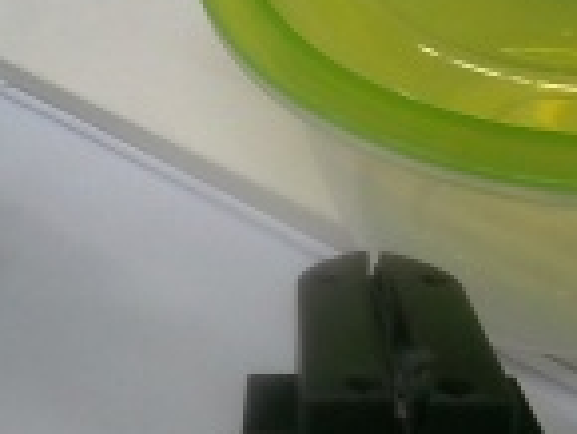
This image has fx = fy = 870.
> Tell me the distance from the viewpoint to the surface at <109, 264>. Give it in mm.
Depth: 187 millimeters.
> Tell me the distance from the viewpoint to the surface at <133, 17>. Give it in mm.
Depth: 217 millimeters.
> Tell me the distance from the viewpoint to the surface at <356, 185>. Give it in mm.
Depth: 169 millimeters.
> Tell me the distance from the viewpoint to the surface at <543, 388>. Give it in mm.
Depth: 152 millimeters.
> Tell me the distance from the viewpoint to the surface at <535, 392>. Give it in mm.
Depth: 152 millimeters.
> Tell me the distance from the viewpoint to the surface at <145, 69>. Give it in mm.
Depth: 204 millimeters.
